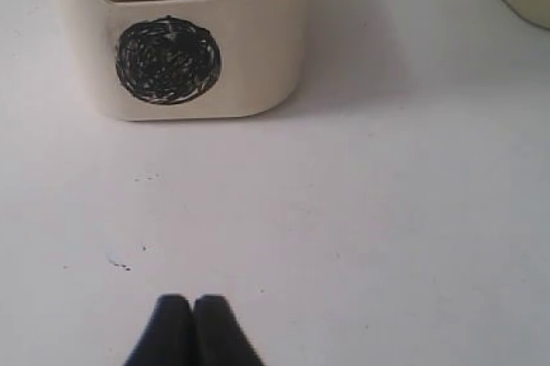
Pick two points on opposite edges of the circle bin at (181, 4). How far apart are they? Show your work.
Physical span ≈ 15.4 cm
Edges: (56, 8), (305, 8)
Span in the image = 305 - 56 = 249 px
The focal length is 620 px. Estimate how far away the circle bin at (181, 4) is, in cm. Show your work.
Depth = focal length × physical span / span in the image = 620 × 15.4 / 249 = 38.3 cm
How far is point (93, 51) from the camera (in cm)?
39.4
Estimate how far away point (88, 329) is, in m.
0.301
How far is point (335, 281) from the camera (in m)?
0.307
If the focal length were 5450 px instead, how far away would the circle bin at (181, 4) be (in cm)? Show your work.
Depth = focal length × physical span / span in the image = 5450 × 15.4 / 249 = 337.1 cm
